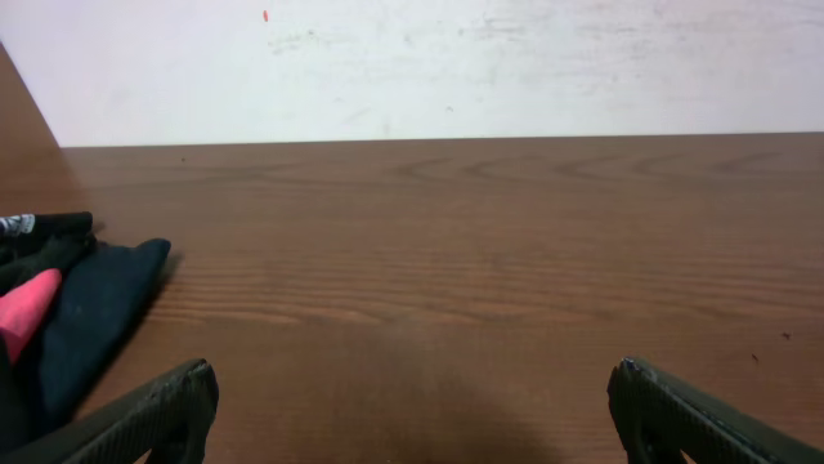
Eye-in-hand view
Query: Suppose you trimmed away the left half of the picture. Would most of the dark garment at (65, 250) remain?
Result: No.
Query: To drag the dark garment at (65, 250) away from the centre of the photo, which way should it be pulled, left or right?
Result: Left.
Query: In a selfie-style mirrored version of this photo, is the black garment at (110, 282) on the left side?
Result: No.
